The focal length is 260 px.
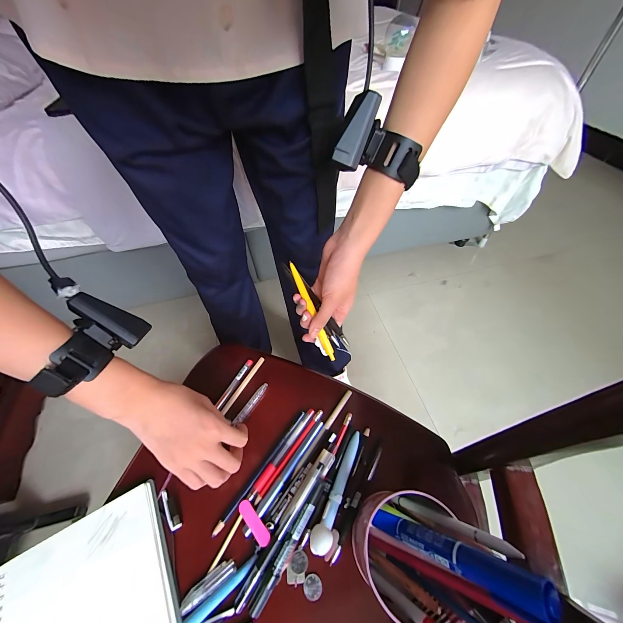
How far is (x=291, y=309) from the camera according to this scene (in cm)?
70.1

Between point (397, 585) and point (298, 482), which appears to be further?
point (298, 482)

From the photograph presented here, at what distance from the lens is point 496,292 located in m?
1.03

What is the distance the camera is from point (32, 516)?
644mm

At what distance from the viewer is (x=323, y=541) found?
0.27 m

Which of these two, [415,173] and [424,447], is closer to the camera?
[415,173]

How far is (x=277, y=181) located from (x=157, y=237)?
424mm

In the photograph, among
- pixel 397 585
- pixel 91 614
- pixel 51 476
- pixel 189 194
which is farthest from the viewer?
pixel 51 476

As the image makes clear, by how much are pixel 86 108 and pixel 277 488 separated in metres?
0.48

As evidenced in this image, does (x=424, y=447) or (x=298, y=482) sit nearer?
(x=298, y=482)

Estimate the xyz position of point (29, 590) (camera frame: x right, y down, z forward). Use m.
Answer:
(-0.275, 0.271, 0.255)

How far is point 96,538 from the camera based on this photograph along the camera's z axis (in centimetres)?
27.8

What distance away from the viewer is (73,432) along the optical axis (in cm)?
77.6

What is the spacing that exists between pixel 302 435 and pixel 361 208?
11.29 inches

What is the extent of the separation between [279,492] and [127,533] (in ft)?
0.54

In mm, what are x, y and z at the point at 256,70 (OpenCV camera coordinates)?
(-60, -262, 285)

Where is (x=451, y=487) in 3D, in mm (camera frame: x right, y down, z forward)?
(166, 209, 311)

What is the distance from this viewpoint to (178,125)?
300 mm

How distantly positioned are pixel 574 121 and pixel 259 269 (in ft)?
3.07

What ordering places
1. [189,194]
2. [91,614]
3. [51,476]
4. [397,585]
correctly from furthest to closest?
1. [51,476]
2. [189,194]
3. [91,614]
4. [397,585]

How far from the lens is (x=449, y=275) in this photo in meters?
1.02

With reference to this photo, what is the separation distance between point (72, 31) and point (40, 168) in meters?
0.48

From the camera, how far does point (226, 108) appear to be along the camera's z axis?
31.0 centimetres
